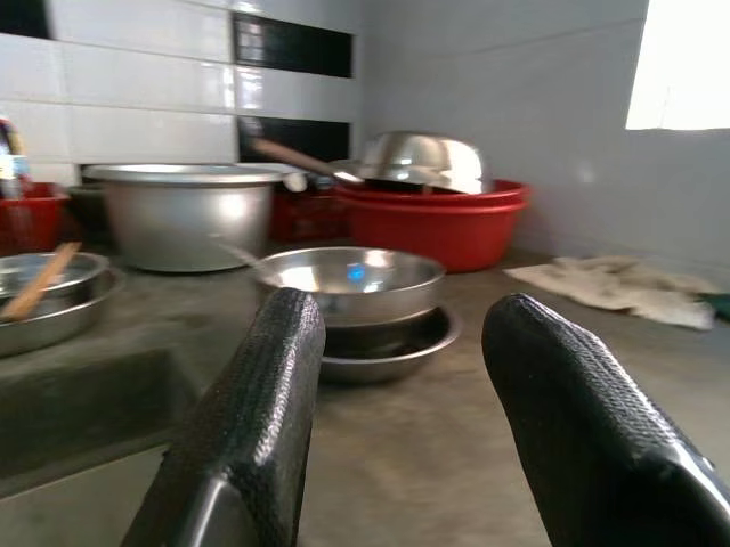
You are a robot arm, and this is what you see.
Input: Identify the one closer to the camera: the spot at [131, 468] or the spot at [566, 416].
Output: spot at [566, 416]
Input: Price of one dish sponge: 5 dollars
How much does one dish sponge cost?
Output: One dish sponge costs 5 dollars.
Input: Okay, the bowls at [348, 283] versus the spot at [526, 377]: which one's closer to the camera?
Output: spot at [526, 377]
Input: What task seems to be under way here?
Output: Handling or tidying kitchen dishes
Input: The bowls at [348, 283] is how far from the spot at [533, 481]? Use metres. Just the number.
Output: 0.333
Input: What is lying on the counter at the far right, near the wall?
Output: A crumpled pale cloth
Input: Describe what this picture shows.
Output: Two black gripper fingers reach over a grey counter with metal bowls, a large metal pot, red tubs and a pale cloth, next to tiled and plain walls.
